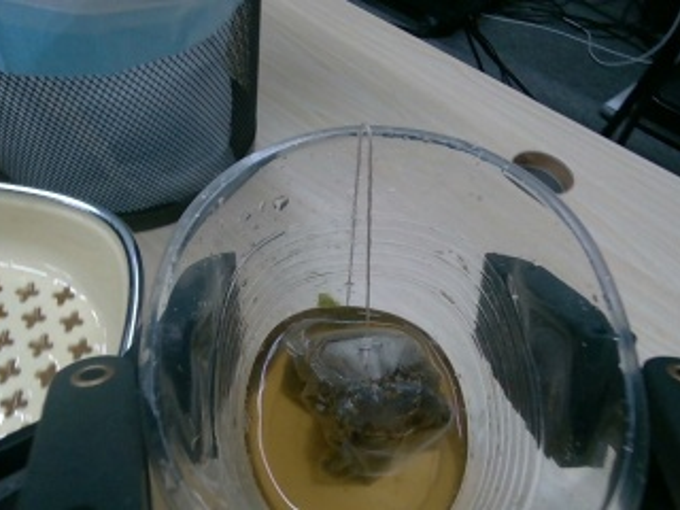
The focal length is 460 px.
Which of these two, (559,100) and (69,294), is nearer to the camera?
(69,294)

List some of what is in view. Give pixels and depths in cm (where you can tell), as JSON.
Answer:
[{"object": "cup", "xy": [389, 319]}, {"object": "tea bag", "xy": [368, 396]}, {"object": "bin", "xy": [83, 117], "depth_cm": 22.7}]

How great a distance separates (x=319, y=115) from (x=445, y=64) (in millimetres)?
155

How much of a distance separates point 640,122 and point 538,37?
1050mm

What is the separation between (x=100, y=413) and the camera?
0.203 ft

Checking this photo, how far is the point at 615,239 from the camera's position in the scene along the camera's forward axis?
34.2 centimetres

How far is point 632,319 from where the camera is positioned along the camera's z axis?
30.1 centimetres

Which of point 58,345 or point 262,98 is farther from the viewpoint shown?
point 262,98

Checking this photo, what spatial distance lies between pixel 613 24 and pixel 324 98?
79.22 inches

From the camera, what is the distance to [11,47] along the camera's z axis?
0.163 m

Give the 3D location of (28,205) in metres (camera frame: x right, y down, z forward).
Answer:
(-0.102, -0.016, 0.145)

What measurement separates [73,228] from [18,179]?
15.9cm

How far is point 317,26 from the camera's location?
1.564 feet

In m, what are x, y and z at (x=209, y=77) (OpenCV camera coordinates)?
(-0.074, -0.100, 0.256)

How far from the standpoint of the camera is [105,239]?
0.140 metres

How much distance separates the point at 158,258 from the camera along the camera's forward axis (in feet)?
0.943

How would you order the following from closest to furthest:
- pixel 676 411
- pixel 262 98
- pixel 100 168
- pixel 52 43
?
pixel 676 411
pixel 52 43
pixel 100 168
pixel 262 98

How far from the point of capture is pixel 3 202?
0.476 ft
